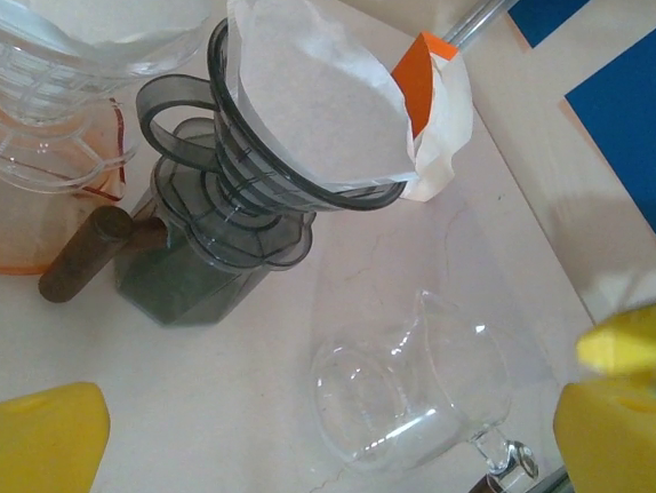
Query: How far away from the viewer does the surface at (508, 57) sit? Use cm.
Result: Somewhere near 84 cm.
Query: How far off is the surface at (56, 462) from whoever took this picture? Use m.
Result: The depth is 0.08 m.
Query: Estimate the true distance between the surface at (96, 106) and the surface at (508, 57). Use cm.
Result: The distance is about 82 cm.
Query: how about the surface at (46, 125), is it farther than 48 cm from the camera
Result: no
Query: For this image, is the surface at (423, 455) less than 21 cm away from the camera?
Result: no
